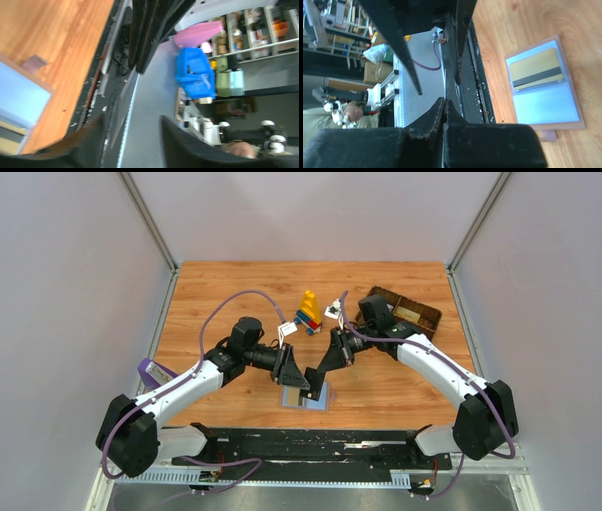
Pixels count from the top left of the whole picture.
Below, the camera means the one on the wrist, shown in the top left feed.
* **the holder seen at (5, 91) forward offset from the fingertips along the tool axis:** 6.8 centimetres.
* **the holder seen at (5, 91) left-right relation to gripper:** Left.
